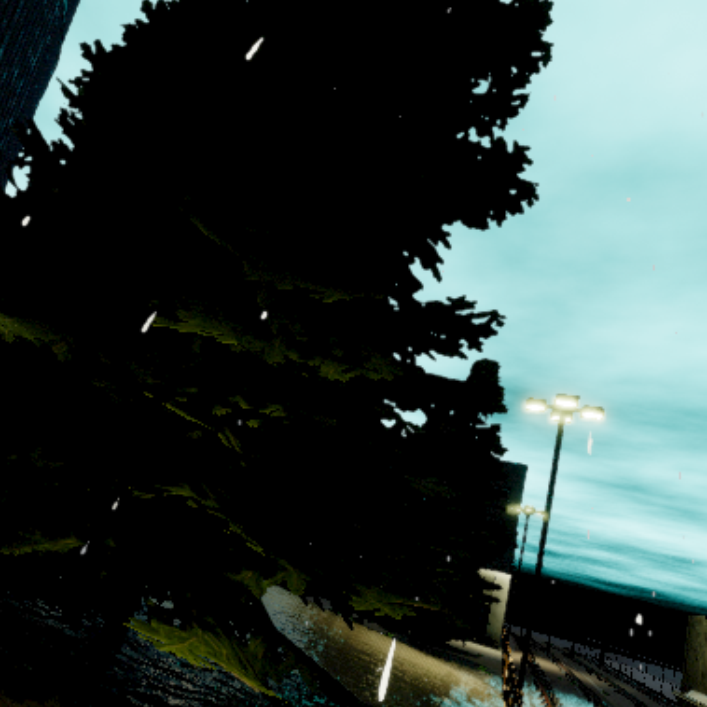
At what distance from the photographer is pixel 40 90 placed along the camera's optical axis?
1072 cm

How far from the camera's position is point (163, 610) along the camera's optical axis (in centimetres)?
453

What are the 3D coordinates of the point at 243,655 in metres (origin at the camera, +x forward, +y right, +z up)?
(5.06, -1.02, -2.76)

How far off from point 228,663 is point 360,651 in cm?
1199

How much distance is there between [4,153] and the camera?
9.28 meters

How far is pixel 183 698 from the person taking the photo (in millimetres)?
6148

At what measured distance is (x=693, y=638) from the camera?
22.0 m

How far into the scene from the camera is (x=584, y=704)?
2344 cm

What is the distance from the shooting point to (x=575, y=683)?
96.0 ft

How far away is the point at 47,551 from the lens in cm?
458

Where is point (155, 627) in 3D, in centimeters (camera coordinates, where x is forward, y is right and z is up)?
(422, -154, -213)

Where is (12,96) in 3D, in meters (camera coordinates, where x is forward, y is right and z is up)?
(8.90, -5.33, 3.93)

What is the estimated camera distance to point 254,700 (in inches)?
280
